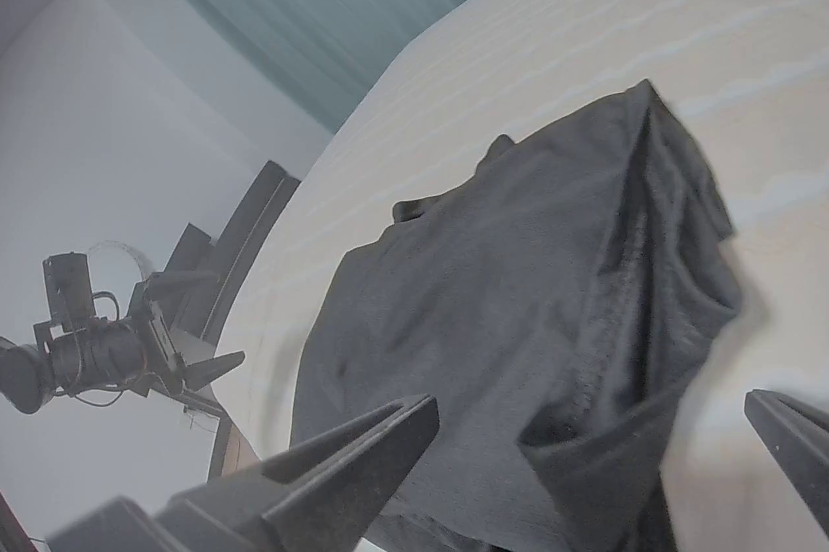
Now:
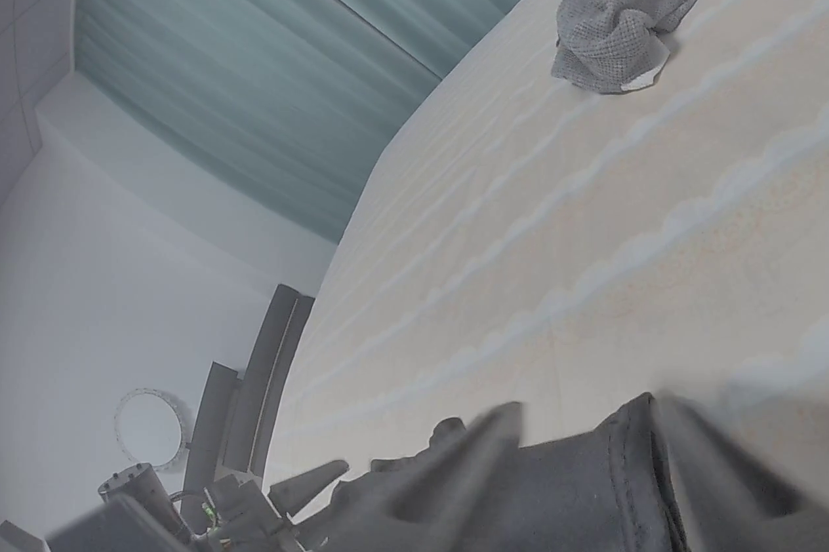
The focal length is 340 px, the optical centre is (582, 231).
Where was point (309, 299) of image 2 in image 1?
[295, 179]
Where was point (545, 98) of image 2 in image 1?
out of view
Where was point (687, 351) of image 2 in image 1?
[697, 78]
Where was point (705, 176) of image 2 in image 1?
[720, 16]
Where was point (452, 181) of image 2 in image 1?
[506, 41]
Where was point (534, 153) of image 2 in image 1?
[594, 14]
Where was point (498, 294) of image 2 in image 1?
[554, 82]
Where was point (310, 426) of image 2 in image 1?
[305, 243]
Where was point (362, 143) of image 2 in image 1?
[386, 38]
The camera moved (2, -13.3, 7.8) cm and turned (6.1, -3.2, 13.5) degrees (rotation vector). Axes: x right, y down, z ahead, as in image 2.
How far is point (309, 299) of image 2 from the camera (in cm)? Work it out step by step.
Match in image 1: (295, 179)
Lens distortion: too large to triangulate
Depth by eye ≈ 191.0 cm
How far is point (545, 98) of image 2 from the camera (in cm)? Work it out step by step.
Match in image 1: out of view, so can't triangulate
Depth by eye ≈ 32.9 cm
